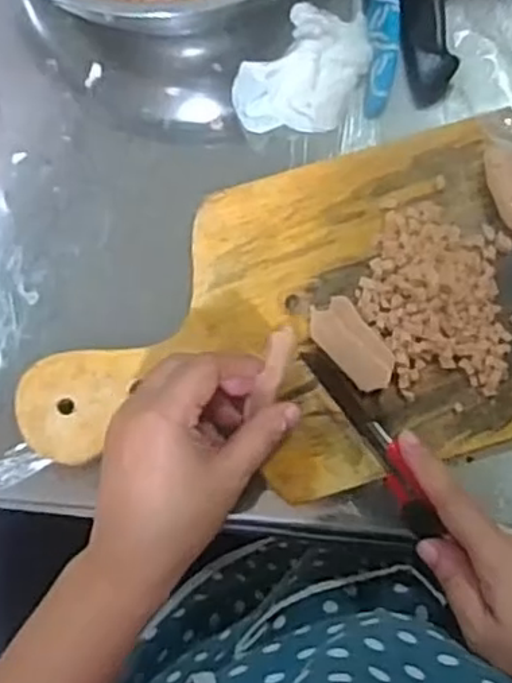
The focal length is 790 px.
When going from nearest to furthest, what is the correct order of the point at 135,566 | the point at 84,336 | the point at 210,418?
the point at 135,566 → the point at 210,418 → the point at 84,336

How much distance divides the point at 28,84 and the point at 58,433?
0.719 feet

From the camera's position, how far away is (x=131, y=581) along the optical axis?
36.4 centimetres

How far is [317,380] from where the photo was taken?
434 mm

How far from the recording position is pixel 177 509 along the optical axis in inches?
14.44

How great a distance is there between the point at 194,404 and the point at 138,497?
0.049m

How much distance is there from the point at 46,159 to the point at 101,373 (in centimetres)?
14.2

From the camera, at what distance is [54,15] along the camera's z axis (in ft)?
1.648

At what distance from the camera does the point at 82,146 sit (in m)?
0.498

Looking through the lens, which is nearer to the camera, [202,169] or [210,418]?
[210,418]

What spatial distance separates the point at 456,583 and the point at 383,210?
0.687 feet

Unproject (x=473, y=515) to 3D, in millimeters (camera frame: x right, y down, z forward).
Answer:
(104, 83, 368)

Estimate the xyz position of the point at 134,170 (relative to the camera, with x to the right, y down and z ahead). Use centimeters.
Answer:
(-7.3, -10.4, 49.5)

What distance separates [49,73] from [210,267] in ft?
0.546

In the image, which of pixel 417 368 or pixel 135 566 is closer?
pixel 135 566

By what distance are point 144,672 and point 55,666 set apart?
0.173 metres

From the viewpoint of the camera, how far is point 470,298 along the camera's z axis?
0.423 m

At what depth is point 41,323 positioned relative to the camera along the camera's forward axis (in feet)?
1.561

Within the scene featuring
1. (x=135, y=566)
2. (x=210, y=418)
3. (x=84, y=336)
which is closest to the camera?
(x=135, y=566)

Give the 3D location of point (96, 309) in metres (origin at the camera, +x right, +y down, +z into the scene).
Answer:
(-0.092, -0.019, 0.479)

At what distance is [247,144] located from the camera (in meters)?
0.494

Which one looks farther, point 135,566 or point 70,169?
point 70,169

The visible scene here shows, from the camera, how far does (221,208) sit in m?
0.463
